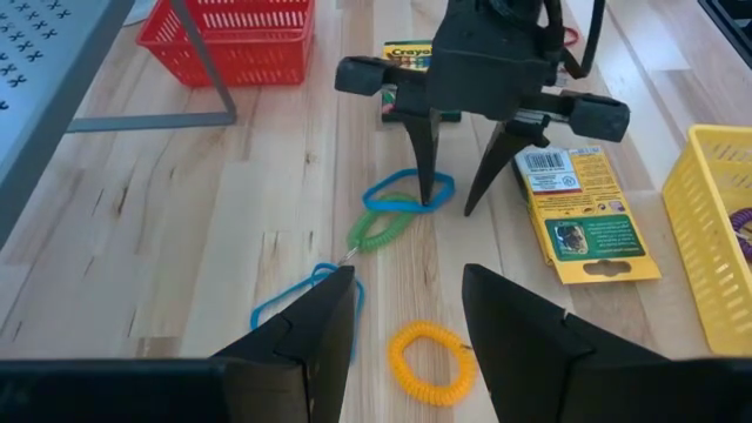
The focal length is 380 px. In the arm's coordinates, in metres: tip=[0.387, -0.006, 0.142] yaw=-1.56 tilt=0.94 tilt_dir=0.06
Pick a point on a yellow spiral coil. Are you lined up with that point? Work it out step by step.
Yellow spiral coil: at (440, 395)
Where the gripper would land, going straight down: (412, 381)
Gap right in the image: about 0.016 m
Gap up in the image: about -0.008 m
Image right, in the arm's axes = (cos(yaw), sin(yaw)) = (cos(-1.56), sin(-1.56)) = (0.011, -1.000)
Image up, in the arm's axes = (-sin(yaw), cos(yaw)) = (1.000, 0.011)
Move = gap right * image right + gap up * image up = 0.016 * (0.011, -1.000) + (-0.008) * (1.000, 0.011) = (-0.008, -0.016) m
Goal = tip + move = (0.387, -0.006) + (-0.008, -0.016) = (0.379, -0.022) m
Length of the move = sqrt((-0.008)^2 + (-0.016)^2) = 0.018 m
Lined up (within 0.02 m)? 0.018 < 0.02, so yes
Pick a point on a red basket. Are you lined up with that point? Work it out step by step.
Red basket: at (270, 48)
Where the gripper would land, going straight down: (412, 381)
Gap right in the image: about -0.110 m
Gap up in the image: about 0.260 m
Image right, in the arm's axes = (cos(yaw), sin(yaw)) = (cos(-1.56), sin(-1.56)) = (0.011, -1.000)
Image up, in the arm's axes = (-sin(yaw), cos(yaw)) = (1.000, 0.011)
Move = gap right * image right + gap up * image up = -0.110 * (0.011, -1.000) + 0.260 * (1.000, 0.011) = (0.259, 0.113) m
Goal = tip + move = (0.387, -0.006) + (0.259, 0.113) = (0.646, 0.107) m
Length of the move = sqrt(0.259^2 + 0.113^2) = 0.283 m
Lined up (within 0.02 m)? 0.283 >= 0.02, so no
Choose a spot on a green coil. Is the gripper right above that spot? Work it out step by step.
Green coil: at (367, 242)
Where the gripper would land, going straight down: (412, 381)
Gap right in the image: about -0.029 m
Gap up in the image: about 0.096 m
Image right, in the arm's axes = (cos(yaw), sin(yaw)) = (cos(-1.56), sin(-1.56)) = (0.011, -1.000)
Image up, in the arm's axes = (-sin(yaw), cos(yaw)) = (1.000, 0.011)
Move = gap right * image right + gap up * image up = -0.029 * (0.011, -1.000) + 0.096 * (1.000, 0.011) = (0.096, 0.030) m
Goal = tip + move = (0.387, -0.006) + (0.096, 0.030) = (0.483, 0.024) m
Length of the move = sqrt(0.096^2 + 0.030^2) = 0.101 m
Lined up (within 0.02 m)? 0.101 >= 0.02, so no
